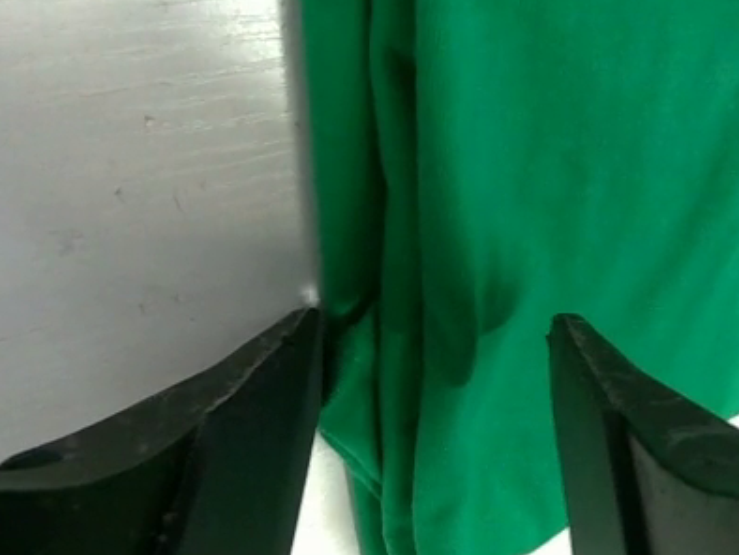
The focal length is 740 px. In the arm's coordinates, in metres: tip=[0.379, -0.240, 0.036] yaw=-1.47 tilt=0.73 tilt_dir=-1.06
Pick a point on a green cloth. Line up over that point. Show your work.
Green cloth: at (631, 30)
Going straight down, the gripper lands at: (433, 328)
Offset right in the image ≈ 0.047 m
Offset up in the image ≈ 0.051 m
Image right, in the arm's axes = (cos(yaw), sin(yaw)) = (cos(-1.47), sin(-1.47)) = (0.101, -0.995)
Image up, in the arm's axes = (-sin(yaw), cos(yaw)) = (0.995, 0.101)
Move = offset right × image right + offset up × image up = 0.047 × (0.101, -0.995) + 0.051 × (0.995, 0.101) = (0.055, -0.042) m
Target = tip + move = (0.379, -0.240) + (0.055, -0.042) = (0.434, -0.282) m
Length of the move = √(0.055² + (-0.042)²) = 0.069 m
Lined up before the move (within 0.02 m)? 0.069 ≥ 0.02, so no
